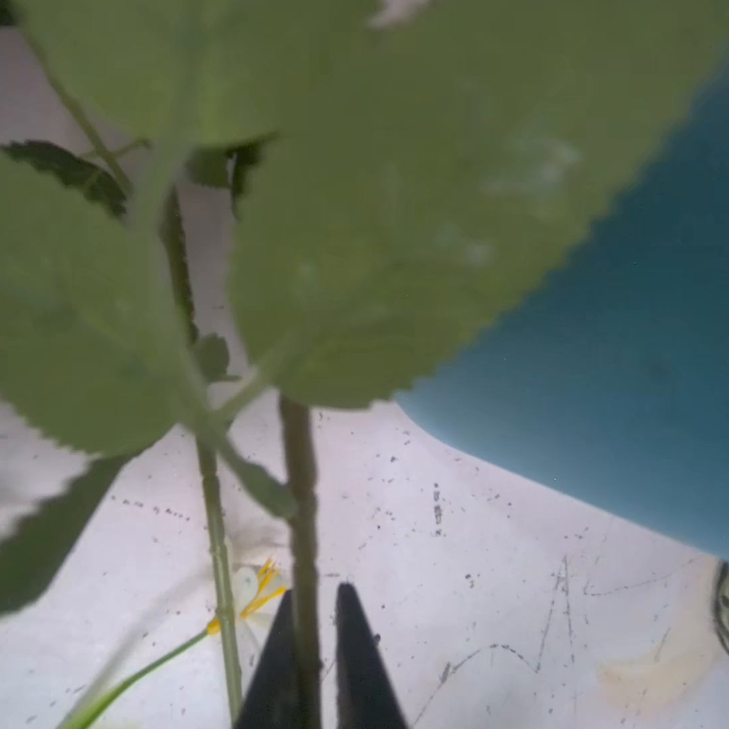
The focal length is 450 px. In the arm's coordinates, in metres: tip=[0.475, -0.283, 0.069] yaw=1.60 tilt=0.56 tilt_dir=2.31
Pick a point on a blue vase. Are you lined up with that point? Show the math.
Blue vase: pixel (723, 381)
Spot straight below the gripper: (256, 520)
Gap right in the picture ≈ 0.033 m
Gap up in the picture ≈ 0.052 m
Picture right, in the arm's axes = (cos(yaw), sin(yaw)) = (cos(1.60), sin(1.60)) = (-0.029, 1.000)
Picture up, in the arm's axes = (-sin(yaw), cos(yaw)) = (-1.000, -0.029)
Move = gap right × picture right + gap up × picture up = 0.033 × (-0.029, 1.000) + 0.052 × (-1.000, -0.029) = (-0.053, 0.031) m
Goal = tip + move = (0.475, -0.283) + (-0.053, 0.031) = (0.422, -0.252) m
Length of the move = √((-0.053)² + 0.031²) = 0.061 m
Lined up (within 0.02 m)? 0.061 ≥ 0.02, so no
